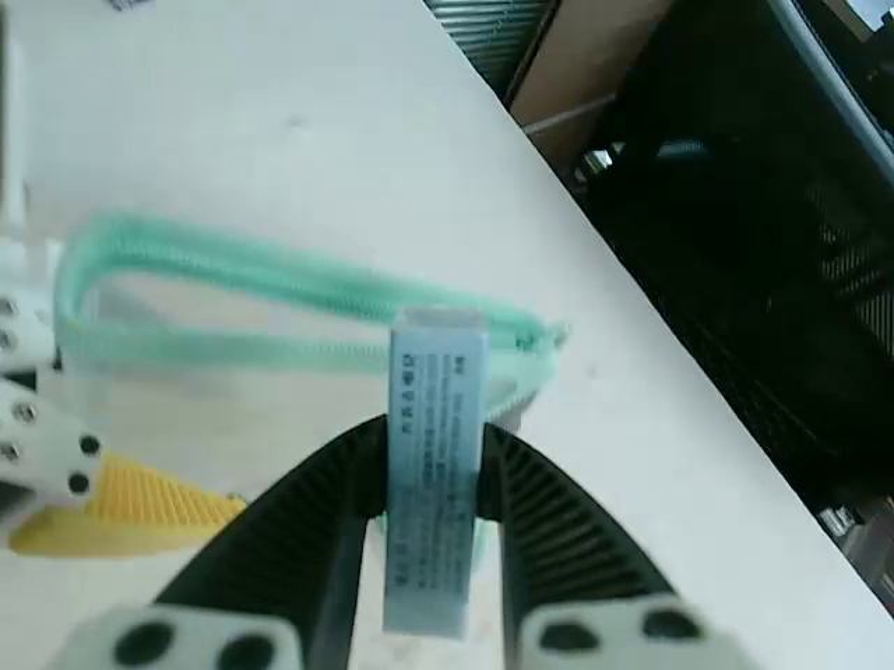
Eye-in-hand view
[request] how wide is the small white stationery stick at pixel column 436, row 378, more than 0.03m?
A) Yes
B) No
[reply] B)
